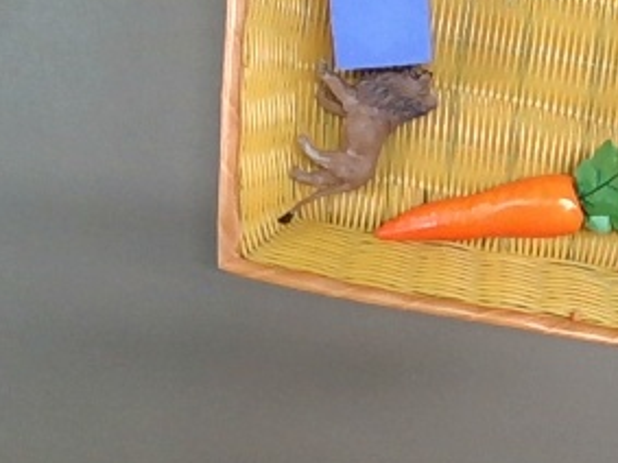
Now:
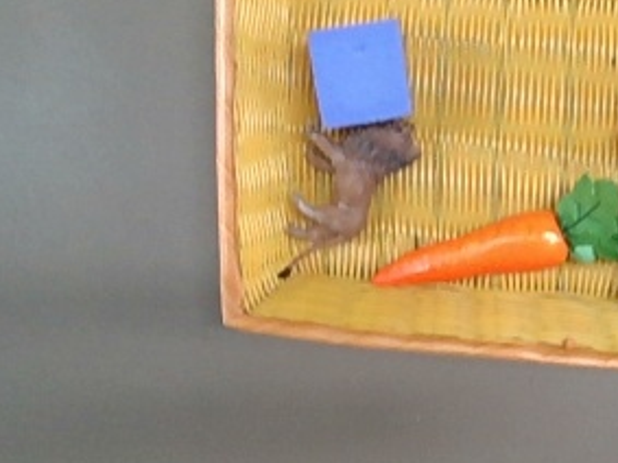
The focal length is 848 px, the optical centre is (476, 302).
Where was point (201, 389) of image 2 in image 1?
[191, 331]
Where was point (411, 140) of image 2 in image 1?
[428, 89]
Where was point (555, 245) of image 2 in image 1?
[570, 212]
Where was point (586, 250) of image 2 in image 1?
[602, 219]
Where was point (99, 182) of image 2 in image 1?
[97, 106]
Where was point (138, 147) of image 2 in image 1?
[140, 72]
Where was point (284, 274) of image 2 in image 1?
[285, 219]
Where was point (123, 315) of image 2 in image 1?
[114, 248]
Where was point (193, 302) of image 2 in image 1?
[188, 240]
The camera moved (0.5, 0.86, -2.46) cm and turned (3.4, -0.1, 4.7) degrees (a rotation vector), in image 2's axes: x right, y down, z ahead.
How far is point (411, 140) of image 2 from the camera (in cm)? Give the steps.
Same point in image 1: (428, 89)
Lens distortion: small
Without the rotation = (428, 89) rotated by (-3.4, 0.1, -4.7) degrees = (415, 146)
Shift in y = 146 − 140 = 6 px, too small to triangulate
Depth ≈ 59.2 cm
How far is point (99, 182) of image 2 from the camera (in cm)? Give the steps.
Same point in image 1: (97, 106)
Lens distortion: small
Without the rotation = (97, 106) rotated by (-3.4, 0.1, -4.7) degrees = (90, 190)
Shift in x = 90 − 99 = -9 px, too small to triangulate
Depth ≈ 61.9 cm
